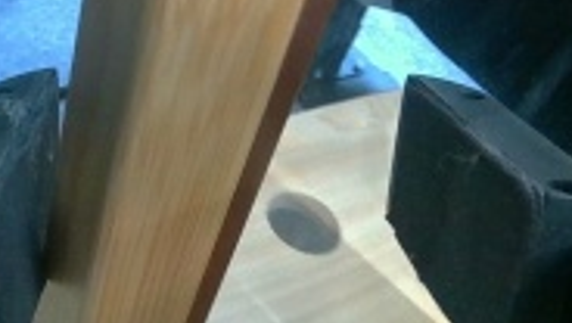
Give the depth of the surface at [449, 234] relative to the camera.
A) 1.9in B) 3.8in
B
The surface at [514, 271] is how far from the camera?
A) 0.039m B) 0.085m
B
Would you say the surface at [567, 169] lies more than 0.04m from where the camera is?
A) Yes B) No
A
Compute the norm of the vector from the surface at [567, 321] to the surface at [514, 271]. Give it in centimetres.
0.9cm
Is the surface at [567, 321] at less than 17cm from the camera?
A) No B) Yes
B
